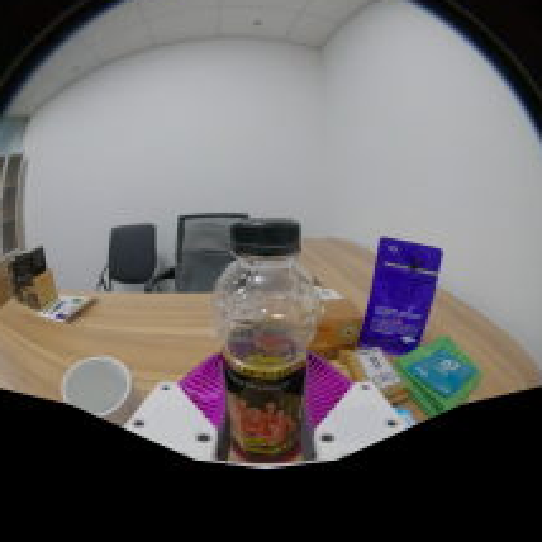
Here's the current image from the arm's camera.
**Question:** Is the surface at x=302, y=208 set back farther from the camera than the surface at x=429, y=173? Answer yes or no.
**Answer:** Yes

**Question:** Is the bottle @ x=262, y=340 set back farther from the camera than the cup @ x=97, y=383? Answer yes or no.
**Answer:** No

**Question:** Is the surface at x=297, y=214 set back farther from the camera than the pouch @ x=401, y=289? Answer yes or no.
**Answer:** Yes

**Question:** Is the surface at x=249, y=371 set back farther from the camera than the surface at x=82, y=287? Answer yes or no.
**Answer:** No

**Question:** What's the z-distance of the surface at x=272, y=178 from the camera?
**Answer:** 152.8 centimetres

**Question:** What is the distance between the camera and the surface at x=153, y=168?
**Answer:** 133.6 centimetres

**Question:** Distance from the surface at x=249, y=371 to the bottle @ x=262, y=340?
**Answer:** 2.1 centimetres

